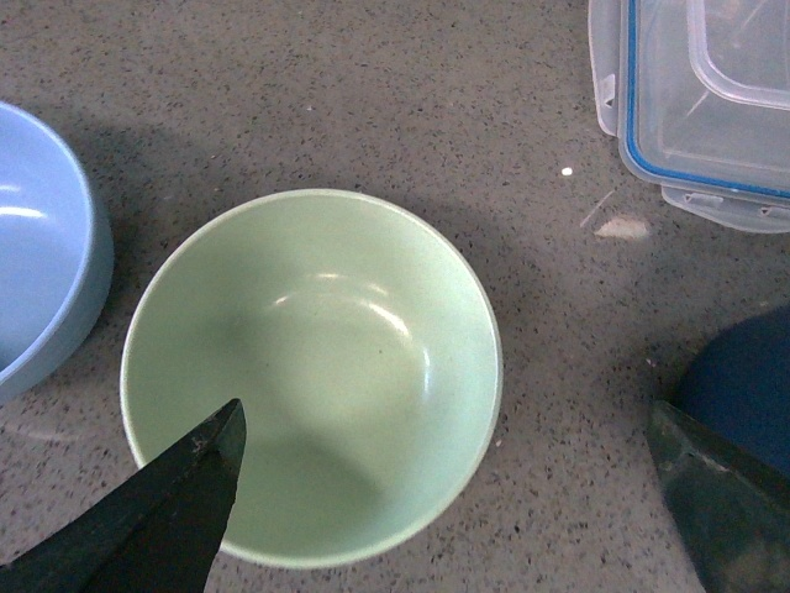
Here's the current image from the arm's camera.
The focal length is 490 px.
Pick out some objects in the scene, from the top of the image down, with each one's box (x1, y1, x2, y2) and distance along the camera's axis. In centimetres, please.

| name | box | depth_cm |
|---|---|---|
| light blue bowl | [0, 103, 112, 405] | 23.7 |
| light green bowl | [121, 190, 502, 568] | 23.2 |

